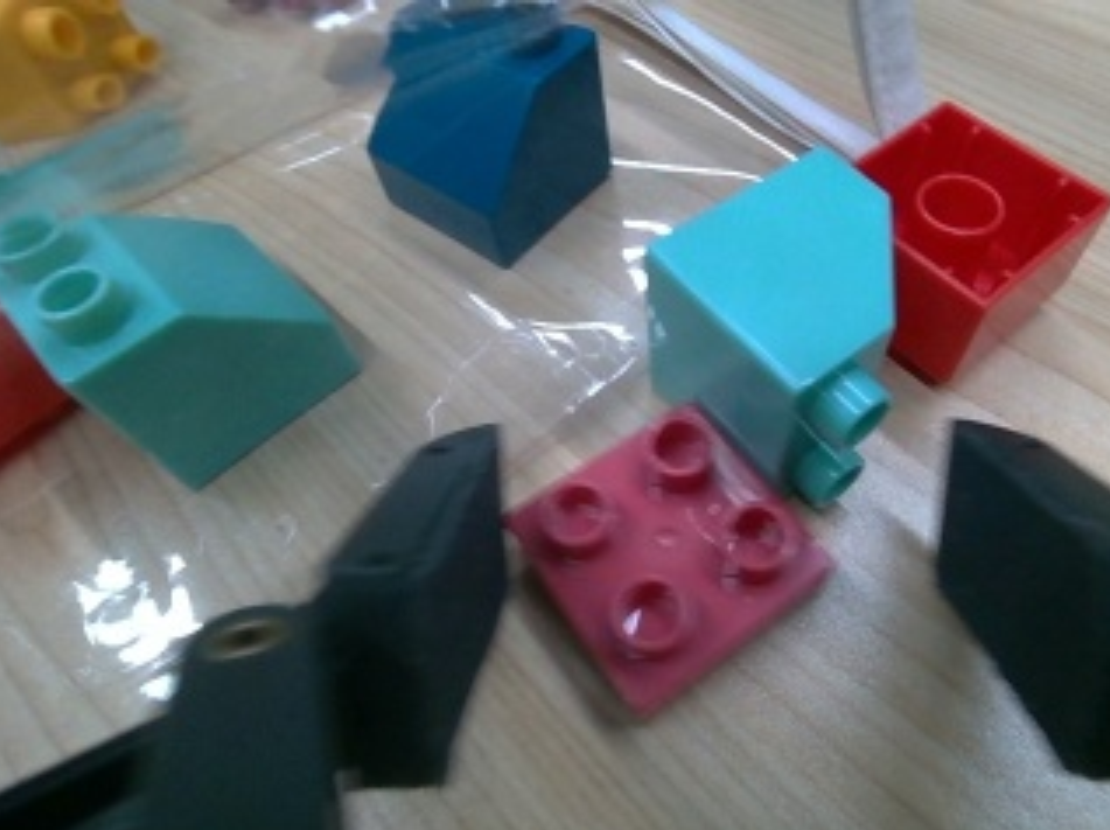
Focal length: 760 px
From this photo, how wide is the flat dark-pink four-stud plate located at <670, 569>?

The flat dark-pink four-stud plate located at <670, 569>: about 3.1 cm.

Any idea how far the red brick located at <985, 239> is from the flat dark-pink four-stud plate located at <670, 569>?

I'd say 6.5 cm.

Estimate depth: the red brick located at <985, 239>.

10.9 cm from the camera.

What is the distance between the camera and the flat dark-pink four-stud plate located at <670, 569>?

Roughly 9.6 cm.

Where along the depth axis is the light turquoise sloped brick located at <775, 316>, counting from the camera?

The depth is 9.0 cm.

